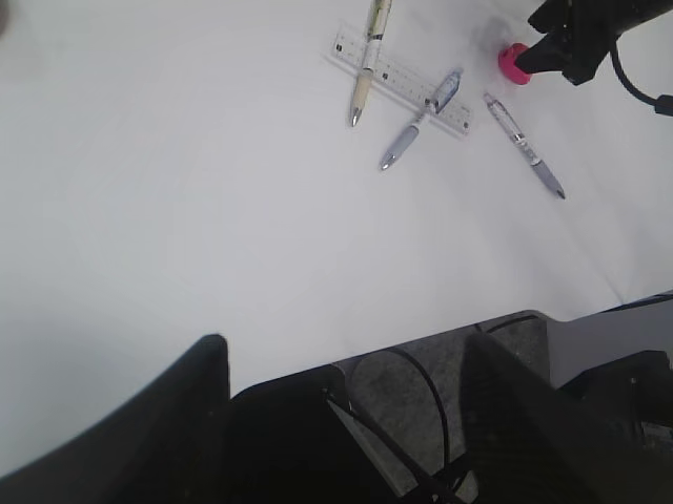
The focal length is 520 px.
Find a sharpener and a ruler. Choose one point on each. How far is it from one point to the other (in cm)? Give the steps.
Sharpener: at (511, 60), depth: about 56.4 cm
Ruler: at (405, 84), depth: about 50.6 cm
Gap across the image: about 12.9 cm
Depth gap = 56.4 - 50.6 = 5.8 cm
Straight-line distance = sqrt(gap across the image^2 + depth gap^2) = sqrt(12.9^2 + 5.8^2) = 14.1 cm
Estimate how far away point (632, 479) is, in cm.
6.5
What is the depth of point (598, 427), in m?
0.08
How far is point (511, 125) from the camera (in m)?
0.56
